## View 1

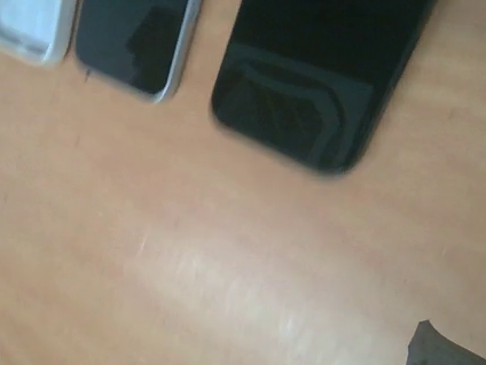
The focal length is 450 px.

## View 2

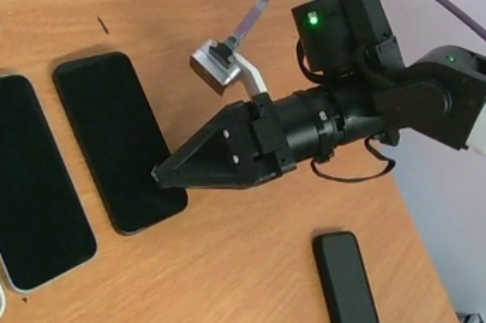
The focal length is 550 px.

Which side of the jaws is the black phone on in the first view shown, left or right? right
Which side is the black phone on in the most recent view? left
